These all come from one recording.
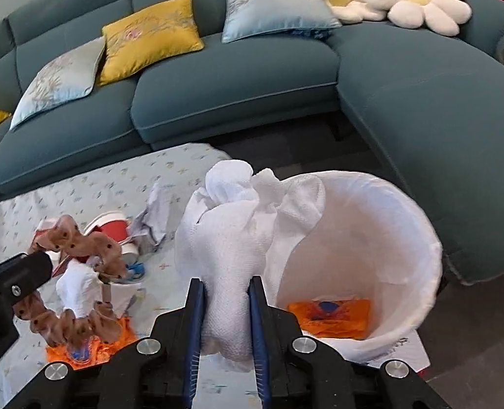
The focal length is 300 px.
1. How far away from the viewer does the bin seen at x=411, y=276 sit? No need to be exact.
0.36 m.
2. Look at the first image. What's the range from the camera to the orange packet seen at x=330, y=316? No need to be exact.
0.48 m.
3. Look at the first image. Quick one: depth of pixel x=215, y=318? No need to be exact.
0.10 m.
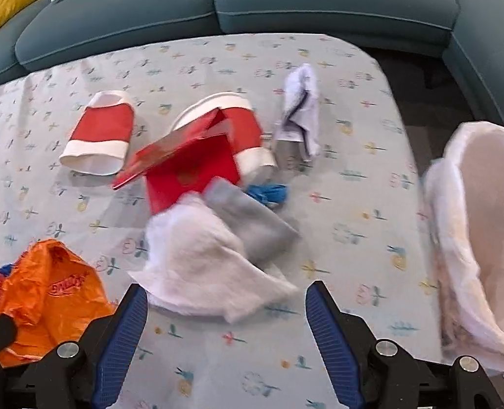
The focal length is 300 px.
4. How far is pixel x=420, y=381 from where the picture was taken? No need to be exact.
0.07 m.
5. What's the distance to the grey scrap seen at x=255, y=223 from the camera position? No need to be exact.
0.21 m.
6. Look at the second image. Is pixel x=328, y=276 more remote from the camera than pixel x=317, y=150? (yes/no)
No.
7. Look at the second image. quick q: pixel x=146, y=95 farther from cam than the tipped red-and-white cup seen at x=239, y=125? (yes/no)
Yes.
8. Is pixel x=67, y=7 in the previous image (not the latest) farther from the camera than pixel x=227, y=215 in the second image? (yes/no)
Yes.
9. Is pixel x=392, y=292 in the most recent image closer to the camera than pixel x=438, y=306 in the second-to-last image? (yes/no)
Yes.
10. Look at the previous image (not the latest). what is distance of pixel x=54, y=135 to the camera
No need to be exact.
0.88 m.
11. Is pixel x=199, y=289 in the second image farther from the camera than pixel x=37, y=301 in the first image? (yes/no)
Yes.
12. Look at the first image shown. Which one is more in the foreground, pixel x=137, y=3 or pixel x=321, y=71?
Pixel x=321, y=71.
